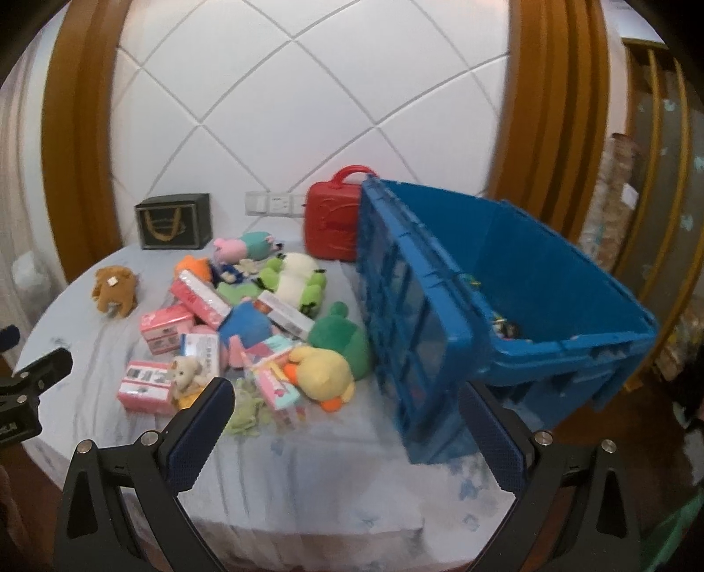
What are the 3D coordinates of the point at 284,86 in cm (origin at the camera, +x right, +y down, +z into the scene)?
(-19.9, -67.3, 64.2)

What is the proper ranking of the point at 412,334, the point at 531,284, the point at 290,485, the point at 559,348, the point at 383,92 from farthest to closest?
the point at 383,92, the point at 531,284, the point at 290,485, the point at 412,334, the point at 559,348

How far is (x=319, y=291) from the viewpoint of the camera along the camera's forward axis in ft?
1.803

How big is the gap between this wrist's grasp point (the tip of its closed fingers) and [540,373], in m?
0.158

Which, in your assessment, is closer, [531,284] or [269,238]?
[531,284]

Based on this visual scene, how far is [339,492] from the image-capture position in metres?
0.290

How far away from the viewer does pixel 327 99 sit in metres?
0.679

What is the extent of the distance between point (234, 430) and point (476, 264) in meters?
0.728

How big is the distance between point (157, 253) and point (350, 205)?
0.674m

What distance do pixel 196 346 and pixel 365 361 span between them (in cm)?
28.1

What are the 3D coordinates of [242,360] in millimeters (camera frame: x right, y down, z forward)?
(-165, 95, 398)

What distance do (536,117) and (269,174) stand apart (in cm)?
93.9

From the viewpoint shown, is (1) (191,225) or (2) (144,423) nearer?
(2) (144,423)

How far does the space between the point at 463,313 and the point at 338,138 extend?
0.785m

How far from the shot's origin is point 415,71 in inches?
24.42

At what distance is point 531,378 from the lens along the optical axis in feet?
0.561

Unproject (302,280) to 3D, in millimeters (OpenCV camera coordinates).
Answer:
(-93, -40, 552)

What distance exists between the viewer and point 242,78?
0.607 meters

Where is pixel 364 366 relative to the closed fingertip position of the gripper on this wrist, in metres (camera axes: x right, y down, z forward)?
(0.029, 0.076, 0.318)

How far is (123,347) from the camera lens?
1.365ft

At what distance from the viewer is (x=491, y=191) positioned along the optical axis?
78.8cm

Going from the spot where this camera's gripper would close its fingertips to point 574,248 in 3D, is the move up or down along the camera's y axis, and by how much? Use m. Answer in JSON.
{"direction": "up", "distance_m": 0.134}

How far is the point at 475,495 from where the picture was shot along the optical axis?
11.18 inches

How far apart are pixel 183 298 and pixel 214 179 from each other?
601 millimetres

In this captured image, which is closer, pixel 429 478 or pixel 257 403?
pixel 429 478

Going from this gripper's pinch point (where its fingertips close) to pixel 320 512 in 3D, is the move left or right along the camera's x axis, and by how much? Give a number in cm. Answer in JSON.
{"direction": "left", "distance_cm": 3.5}

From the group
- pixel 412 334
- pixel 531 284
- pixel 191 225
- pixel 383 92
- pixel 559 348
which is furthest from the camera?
pixel 191 225
